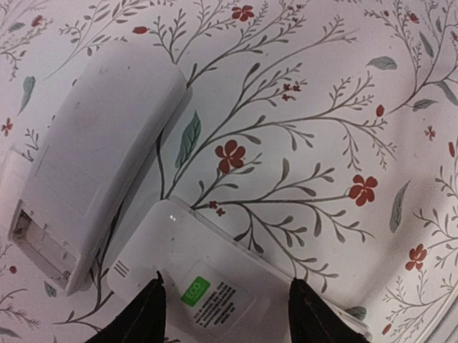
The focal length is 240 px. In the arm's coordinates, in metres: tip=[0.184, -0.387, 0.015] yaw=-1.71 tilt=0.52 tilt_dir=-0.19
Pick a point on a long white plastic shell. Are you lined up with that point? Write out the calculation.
Long white plastic shell: at (100, 164)
Where the gripper would land: (227, 290)
Offset right in the image ≈ -0.056 m
Offset up in the image ≈ 0.055 m
Image right, in the arm's axes = (cos(yaw), sin(yaw)) = (cos(-1.71), sin(-1.71)) = (-0.139, -0.990)
Image up, in the arm's axes = (-sin(yaw), cos(yaw)) = (0.990, -0.139)
Move = offset right × image right + offset up × image up = -0.056 × (-0.139, -0.990) + 0.055 × (0.990, -0.139) = (0.062, 0.048) m
Goal = tip + move = (0.184, -0.387) + (0.062, 0.048) = (0.246, -0.339) m
Distance to move = √(0.062² + 0.048²) = 0.078 m
Lined up (within 0.02 m)? 0.078 ≥ 0.02, so no
